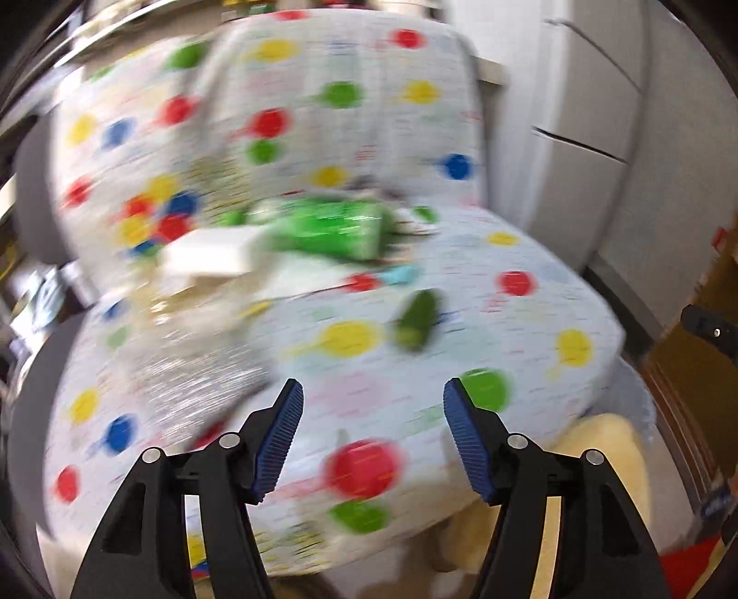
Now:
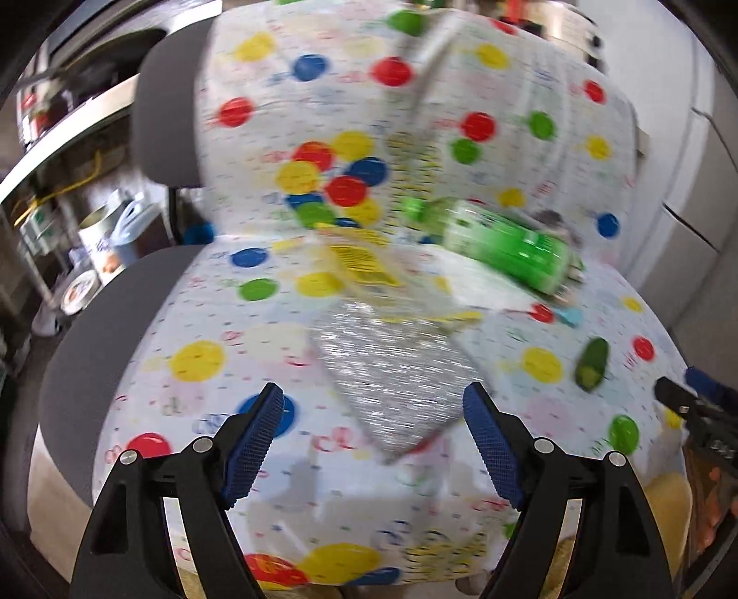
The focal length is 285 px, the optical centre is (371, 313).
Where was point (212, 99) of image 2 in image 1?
[61, 186]
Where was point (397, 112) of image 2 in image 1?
[189, 143]
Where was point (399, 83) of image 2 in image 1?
[180, 118]
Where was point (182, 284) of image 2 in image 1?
[75, 347]
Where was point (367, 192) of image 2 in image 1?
[188, 222]
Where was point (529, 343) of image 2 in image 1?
[333, 319]
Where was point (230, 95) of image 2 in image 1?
[73, 177]
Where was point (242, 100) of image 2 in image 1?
[82, 178]
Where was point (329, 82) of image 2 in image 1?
[133, 141]
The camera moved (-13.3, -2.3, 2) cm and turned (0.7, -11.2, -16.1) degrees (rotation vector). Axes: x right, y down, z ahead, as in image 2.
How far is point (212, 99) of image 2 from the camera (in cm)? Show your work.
Same point in image 1: (61, 186)
Lens distortion: too large to triangulate
Depth by eye ≈ 23.2 cm
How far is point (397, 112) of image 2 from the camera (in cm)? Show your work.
Same point in image 1: (189, 143)
Lens distortion: too large to triangulate
Depth by eye ≈ 25.7 cm
